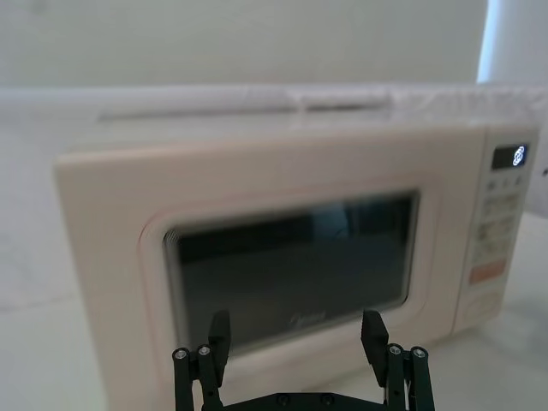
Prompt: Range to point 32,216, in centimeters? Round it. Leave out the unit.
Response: 45

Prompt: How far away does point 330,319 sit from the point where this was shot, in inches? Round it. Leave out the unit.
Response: 12

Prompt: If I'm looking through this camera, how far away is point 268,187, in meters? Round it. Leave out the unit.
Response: 0.24

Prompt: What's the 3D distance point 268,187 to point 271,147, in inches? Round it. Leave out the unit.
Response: 1

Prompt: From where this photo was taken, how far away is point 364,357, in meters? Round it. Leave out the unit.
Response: 0.34

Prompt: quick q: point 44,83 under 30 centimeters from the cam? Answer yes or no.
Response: No.

